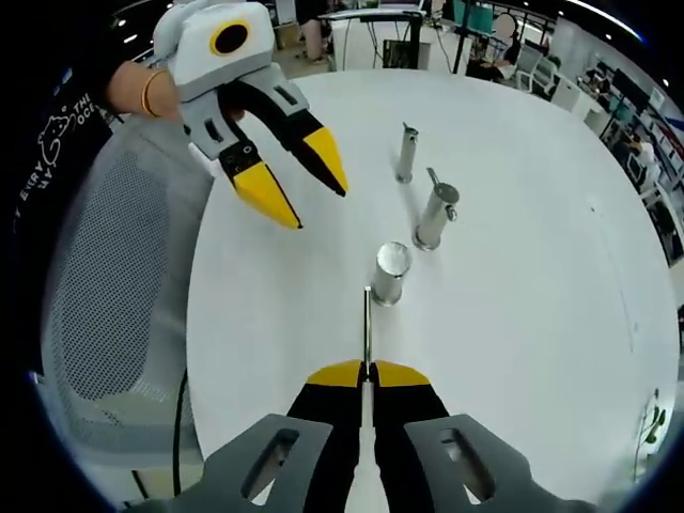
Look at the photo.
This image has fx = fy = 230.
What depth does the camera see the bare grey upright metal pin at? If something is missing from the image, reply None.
11.8 cm.

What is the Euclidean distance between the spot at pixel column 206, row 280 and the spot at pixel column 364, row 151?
Around 22.9 cm.

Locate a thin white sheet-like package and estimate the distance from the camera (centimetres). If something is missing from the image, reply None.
None

